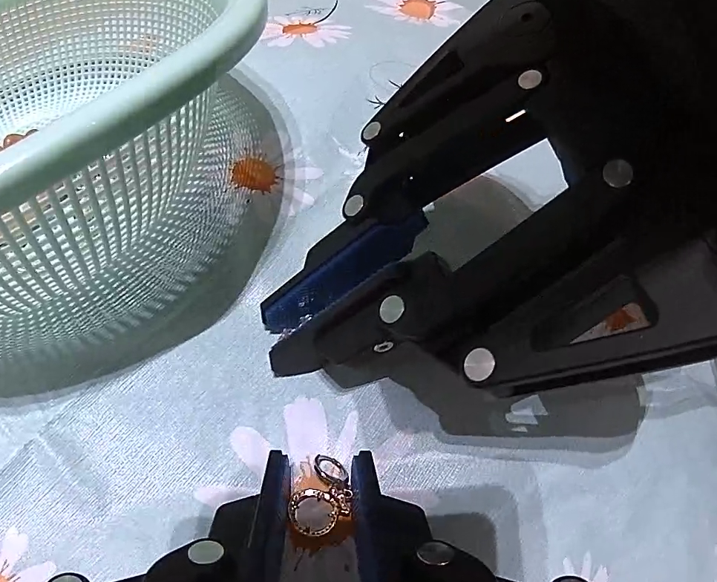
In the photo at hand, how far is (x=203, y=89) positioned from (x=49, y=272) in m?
0.068

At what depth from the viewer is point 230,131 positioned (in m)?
0.191

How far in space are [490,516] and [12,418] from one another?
0.481 ft

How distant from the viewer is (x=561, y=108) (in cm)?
9.5

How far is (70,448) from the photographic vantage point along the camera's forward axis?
10.7 cm

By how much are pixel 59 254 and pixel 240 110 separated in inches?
4.87

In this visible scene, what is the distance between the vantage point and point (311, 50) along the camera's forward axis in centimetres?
23.4

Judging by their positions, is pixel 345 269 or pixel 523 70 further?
pixel 345 269

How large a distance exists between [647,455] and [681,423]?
27mm

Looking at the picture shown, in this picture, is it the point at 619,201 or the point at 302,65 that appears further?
the point at 302,65

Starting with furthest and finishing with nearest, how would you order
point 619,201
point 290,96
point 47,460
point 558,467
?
1. point 290,96
2. point 558,467
3. point 47,460
4. point 619,201

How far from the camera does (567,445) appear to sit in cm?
12.9

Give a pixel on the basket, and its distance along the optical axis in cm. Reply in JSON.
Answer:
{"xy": [58, 257], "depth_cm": 10.7}

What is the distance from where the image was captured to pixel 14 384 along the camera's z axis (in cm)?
11.3

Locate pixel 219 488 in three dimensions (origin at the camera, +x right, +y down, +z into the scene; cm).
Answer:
(-3.7, 5.2, 11.0)

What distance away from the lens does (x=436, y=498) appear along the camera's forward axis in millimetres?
115

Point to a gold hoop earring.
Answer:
(313,516)

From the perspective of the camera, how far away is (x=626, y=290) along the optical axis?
0.076 m

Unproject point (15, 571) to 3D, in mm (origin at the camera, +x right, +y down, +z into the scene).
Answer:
(-94, 74, 81)
